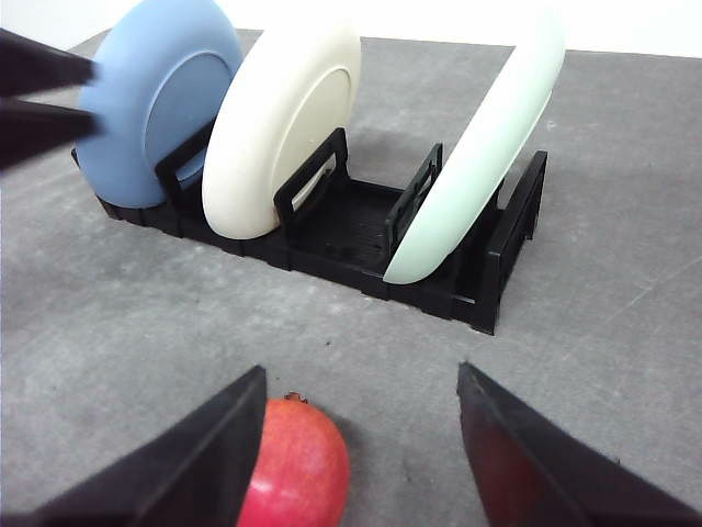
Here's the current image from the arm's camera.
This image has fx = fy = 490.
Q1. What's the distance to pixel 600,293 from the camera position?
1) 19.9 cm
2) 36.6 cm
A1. 2) 36.6 cm

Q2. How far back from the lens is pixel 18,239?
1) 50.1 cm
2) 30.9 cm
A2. 1) 50.1 cm

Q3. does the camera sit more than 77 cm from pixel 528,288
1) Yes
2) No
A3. 2) No

